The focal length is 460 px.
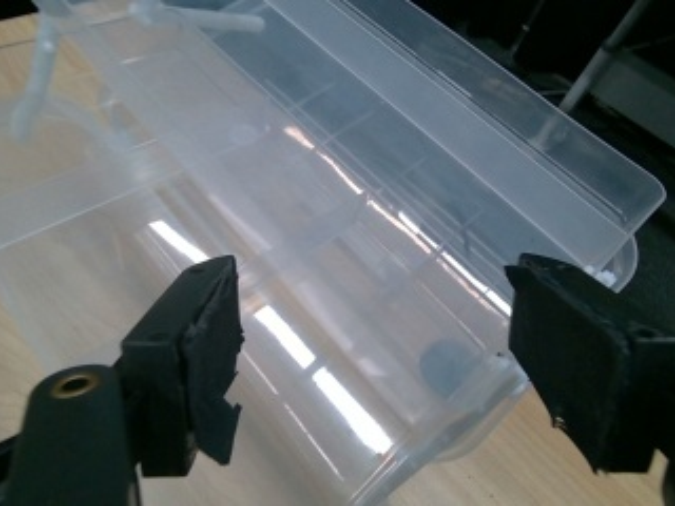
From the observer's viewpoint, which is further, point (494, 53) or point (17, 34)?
point (494, 53)

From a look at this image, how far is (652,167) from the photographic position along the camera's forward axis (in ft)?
5.465

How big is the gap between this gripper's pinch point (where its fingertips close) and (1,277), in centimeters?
31.7

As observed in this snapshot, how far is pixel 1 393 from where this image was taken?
278mm

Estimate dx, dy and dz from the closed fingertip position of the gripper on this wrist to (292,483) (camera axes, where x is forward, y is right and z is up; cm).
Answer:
(16.9, -3.7, -13.6)

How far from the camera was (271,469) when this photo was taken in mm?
283

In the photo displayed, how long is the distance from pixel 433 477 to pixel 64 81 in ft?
1.518

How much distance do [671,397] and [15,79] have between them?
0.534 m

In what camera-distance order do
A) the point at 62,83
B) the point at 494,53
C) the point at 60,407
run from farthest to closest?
1. the point at 494,53
2. the point at 62,83
3. the point at 60,407

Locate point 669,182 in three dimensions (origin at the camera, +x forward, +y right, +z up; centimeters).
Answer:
(163.8, 119.4, 25.4)

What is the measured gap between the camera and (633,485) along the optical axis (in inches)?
12.78

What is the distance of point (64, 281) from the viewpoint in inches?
12.75

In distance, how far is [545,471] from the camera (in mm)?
318

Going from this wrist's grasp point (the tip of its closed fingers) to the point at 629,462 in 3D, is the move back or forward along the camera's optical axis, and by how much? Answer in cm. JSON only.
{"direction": "back", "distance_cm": 4.2}

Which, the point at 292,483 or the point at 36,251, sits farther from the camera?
the point at 36,251

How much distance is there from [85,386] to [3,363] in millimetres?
289

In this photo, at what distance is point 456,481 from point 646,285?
1.332 meters

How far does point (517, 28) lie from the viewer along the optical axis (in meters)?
1.820

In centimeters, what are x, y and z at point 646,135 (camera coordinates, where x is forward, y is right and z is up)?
(171.0, 115.9, 43.9)

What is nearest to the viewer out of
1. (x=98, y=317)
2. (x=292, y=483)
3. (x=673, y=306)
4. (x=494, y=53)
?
(x=292, y=483)

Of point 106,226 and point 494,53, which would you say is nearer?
point 106,226

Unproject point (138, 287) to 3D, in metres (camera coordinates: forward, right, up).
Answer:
(0.331, -0.144, -0.025)

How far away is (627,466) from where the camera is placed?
0.070 metres

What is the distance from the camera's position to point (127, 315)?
319 mm

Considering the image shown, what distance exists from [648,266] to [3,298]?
62.69 inches

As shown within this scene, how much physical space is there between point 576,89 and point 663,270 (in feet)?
2.006

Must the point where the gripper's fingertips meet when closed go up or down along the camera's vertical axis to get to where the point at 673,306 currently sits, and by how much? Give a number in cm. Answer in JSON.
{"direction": "down", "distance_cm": 14.9}
